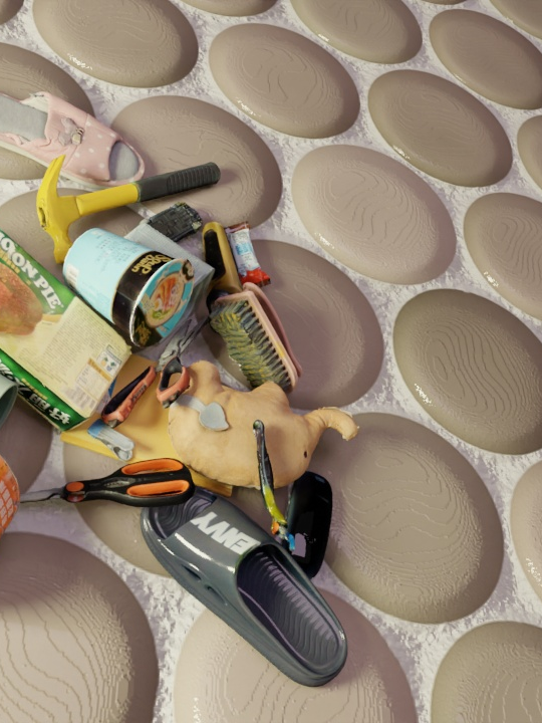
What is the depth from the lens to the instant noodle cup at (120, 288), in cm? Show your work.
Edge pixels: (86, 231), (179, 323)
True span parallel to the image plane ≈ 14.7 cm
Span in pixels = √((179 − 86)² + (323 − 231)²) = 131 px
Focal length ≈ 920 px
Distance from the camera = focal length × true span ÷ span in pixels = 920 × 14.7 ÷ 131 = 103.2 cm
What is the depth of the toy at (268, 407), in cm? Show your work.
Edge pixels: (187, 369), (358, 433)
True span parallel to the image plane ≈ 20.7 cm
Span in pixels = √((358 − 187)² + (433 − 369)²) = 183 px
Distance from the camera = focal length × true span ÷ span in pixels = 920 × 20.7 ÷ 183 = 104.1 cm
